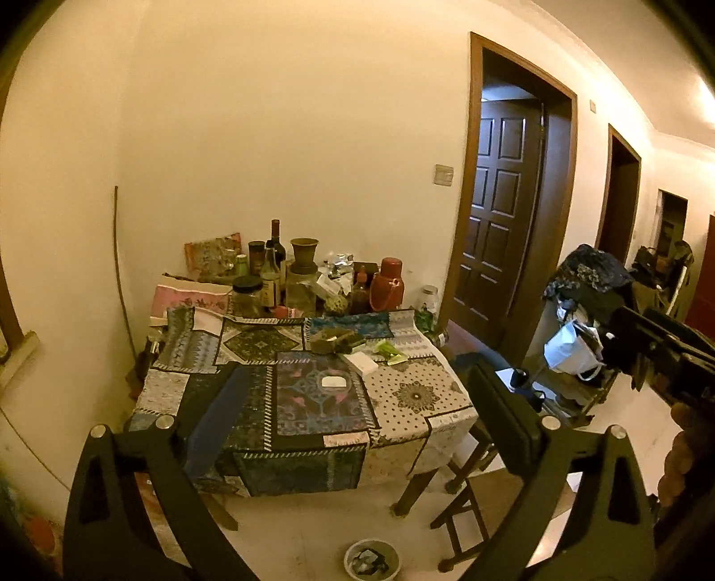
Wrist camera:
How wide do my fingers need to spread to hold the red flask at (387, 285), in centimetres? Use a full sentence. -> To fit around the red flask at (387, 285), the fingers should spread 9.8 centimetres.
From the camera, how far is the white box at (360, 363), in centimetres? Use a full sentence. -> From where the picture was taken, the white box at (360, 363) is about 62.9 centimetres away.
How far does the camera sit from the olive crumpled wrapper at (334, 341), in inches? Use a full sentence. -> In this image, the depth of the olive crumpled wrapper at (334, 341) is roughly 25.9 inches.
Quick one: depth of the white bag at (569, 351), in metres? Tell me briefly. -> The depth of the white bag at (569, 351) is 1.090 metres.
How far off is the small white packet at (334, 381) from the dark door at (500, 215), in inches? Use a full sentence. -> The real-world distance between the dark door at (500, 215) and the small white packet at (334, 381) is approximately 66.9 inches.
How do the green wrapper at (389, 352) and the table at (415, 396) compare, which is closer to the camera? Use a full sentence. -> Of the two, the green wrapper at (389, 352) and the table at (415, 396), the one nearest the camera is the table.
